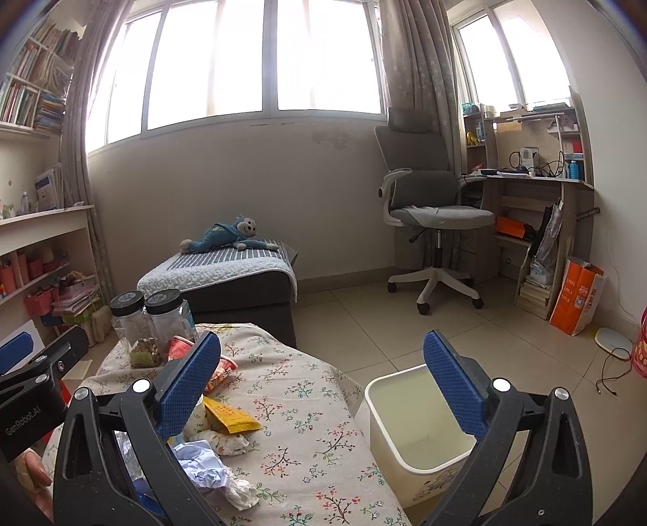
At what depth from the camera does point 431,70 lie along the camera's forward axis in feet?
3.843

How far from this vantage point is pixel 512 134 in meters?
1.180

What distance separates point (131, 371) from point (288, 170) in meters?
1.213

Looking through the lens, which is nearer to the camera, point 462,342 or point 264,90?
point 462,342

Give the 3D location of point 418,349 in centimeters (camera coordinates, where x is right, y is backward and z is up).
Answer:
(36.8, -88.8, -33.2)

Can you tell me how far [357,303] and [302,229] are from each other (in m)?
0.518

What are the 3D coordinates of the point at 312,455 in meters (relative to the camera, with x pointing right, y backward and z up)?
(-0.016, -0.274, -0.266)

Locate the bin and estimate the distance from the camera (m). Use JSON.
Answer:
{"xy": [416, 449], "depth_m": 0.427}

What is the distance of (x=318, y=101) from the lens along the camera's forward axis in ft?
4.186

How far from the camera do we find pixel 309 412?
356 mm

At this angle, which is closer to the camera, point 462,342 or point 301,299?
point 462,342

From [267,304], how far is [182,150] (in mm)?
1010

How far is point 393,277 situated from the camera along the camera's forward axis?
1.436 m

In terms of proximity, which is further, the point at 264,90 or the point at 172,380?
the point at 264,90

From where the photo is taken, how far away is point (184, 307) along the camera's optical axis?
47.7cm

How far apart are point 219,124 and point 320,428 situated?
1428mm

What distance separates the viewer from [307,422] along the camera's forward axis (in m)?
0.336

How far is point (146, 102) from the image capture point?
3.144 ft
